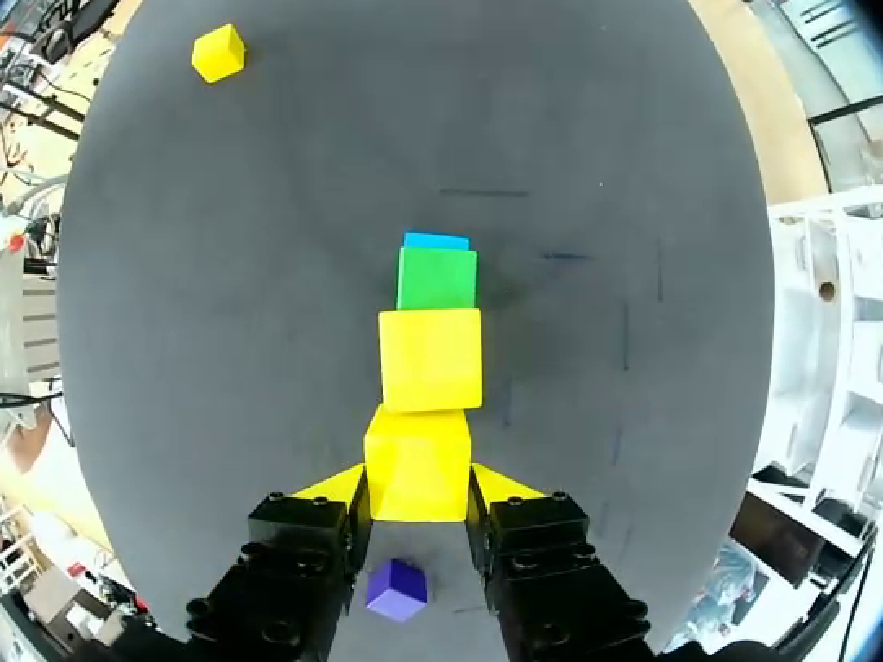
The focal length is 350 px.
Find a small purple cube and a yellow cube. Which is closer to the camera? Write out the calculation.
Small purple cube: at (396, 591), depth ≈ 17.4 cm
Yellow cube: at (429, 346), depth ≈ 9.8 cm
Compare the depths: 9.8 < 17.4
Closer: yellow cube
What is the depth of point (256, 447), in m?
0.190
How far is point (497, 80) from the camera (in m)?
0.170
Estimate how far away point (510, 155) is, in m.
0.178
